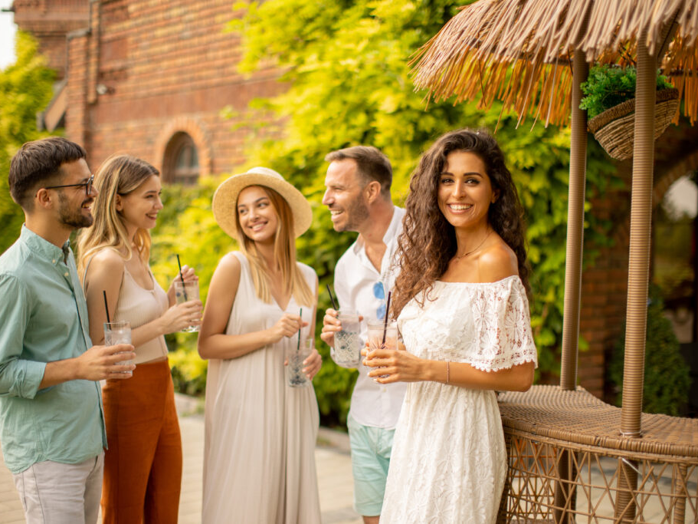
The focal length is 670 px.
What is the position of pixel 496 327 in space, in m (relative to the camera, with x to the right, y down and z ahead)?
(0.46, 0.20, 2.07)

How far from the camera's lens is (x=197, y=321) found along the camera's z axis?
2.94m

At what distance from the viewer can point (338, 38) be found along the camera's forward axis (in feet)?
18.3

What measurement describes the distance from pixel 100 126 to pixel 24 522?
8.37 m

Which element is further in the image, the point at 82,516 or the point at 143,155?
the point at 143,155

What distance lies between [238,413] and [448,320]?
4.25ft

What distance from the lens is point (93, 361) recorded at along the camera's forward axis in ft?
7.42

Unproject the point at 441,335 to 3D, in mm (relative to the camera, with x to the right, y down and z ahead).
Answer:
(299, 237, 2151)

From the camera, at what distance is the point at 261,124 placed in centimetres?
608

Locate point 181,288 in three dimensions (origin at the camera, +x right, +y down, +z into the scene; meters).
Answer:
(-0.75, 0.12, 3.00)

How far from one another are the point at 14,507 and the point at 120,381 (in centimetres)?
197

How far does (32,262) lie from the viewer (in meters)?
2.33

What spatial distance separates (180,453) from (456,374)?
1.59 metres

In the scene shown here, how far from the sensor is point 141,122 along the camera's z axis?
408 inches

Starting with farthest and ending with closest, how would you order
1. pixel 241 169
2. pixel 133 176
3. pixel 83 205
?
pixel 241 169 → pixel 133 176 → pixel 83 205

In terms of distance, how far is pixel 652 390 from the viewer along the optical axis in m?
5.37

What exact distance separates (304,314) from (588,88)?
1.58 meters

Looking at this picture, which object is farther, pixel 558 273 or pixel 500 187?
pixel 558 273

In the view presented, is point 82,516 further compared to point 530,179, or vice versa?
point 530,179

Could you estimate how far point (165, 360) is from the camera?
3060 millimetres

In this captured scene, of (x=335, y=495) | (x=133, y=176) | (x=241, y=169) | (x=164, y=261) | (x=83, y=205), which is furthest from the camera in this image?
(x=164, y=261)

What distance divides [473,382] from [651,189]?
32.8 inches

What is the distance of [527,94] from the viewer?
112 inches
